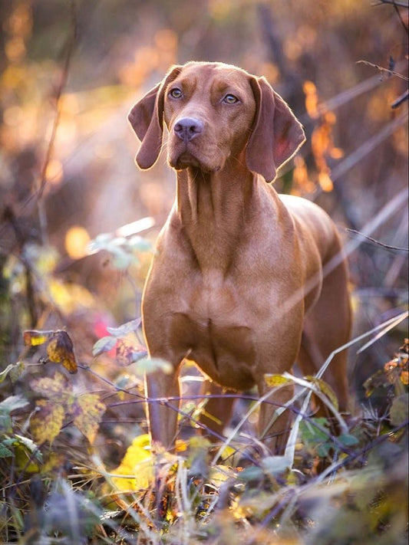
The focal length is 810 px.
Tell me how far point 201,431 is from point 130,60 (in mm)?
9124

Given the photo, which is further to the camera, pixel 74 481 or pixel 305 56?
pixel 305 56

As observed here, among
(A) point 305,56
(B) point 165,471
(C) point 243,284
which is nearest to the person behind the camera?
(B) point 165,471

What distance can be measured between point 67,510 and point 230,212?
1841 mm

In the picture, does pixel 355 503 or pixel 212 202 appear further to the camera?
pixel 212 202

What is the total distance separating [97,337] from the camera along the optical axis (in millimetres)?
5629

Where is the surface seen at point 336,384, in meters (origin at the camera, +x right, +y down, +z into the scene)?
(0.84, 0.71, 5.12)

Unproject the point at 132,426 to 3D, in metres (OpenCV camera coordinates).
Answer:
(-0.45, 0.96, 5.06)

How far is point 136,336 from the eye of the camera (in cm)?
488

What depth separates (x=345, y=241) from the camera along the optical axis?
286 inches

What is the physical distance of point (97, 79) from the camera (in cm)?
1411

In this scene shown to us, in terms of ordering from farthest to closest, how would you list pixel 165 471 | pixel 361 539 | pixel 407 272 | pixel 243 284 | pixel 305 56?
pixel 305 56 > pixel 407 272 > pixel 243 284 > pixel 165 471 > pixel 361 539

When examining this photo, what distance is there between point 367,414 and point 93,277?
4882 millimetres

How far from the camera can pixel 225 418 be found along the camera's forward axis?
493 cm

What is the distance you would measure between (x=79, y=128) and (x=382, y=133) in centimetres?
577

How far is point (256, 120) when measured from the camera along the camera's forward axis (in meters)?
4.00

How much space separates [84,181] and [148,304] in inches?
238

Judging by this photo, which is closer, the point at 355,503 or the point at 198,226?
the point at 355,503

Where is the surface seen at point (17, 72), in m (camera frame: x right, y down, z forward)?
(-1.73, -1.85, 7.48)

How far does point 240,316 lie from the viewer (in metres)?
3.85

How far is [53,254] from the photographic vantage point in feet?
17.8

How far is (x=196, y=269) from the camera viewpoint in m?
3.96

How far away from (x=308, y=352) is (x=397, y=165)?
291 cm
